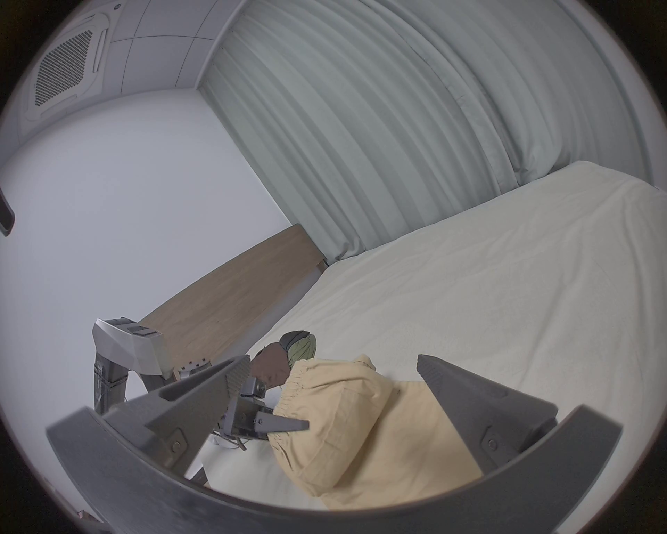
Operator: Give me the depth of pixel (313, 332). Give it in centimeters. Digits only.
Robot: 70.3
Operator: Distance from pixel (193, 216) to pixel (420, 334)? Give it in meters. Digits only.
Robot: 1.375
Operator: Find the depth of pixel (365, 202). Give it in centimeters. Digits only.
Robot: 119.7
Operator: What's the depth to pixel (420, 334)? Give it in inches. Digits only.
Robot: 15.1
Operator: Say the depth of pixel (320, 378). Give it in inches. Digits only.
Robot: 8.7
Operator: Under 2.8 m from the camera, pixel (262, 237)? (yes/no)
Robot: Yes
